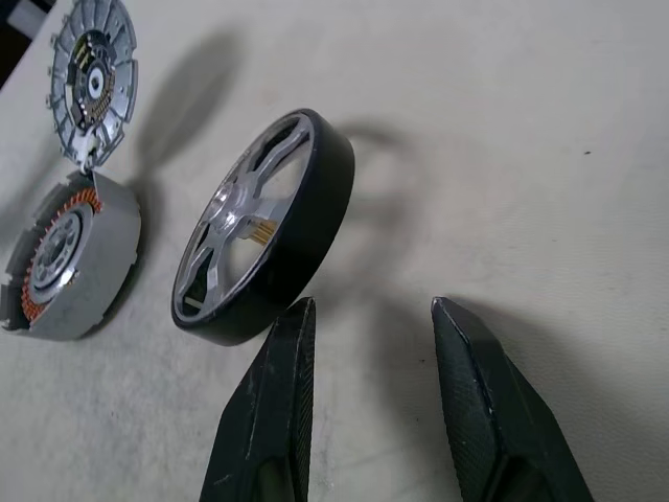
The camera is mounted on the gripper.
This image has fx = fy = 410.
In camera coordinates, the point at (16, 194) has a depth of 15 inches.
The camera is separated from the point at (201, 73) by 10 inches.
The direct distance between the point at (16, 194) and the point at (545, 347) works out to 17 inches.
The distance separating the point at (217, 201) and the point at (185, 100) is roughly 6 inches.
In camera coordinates, the point at (217, 201) has a depth of 5 inches.
The additional distance from the camera to the point at (185, 100), beyond the point at (131, 41), is 2 inches.
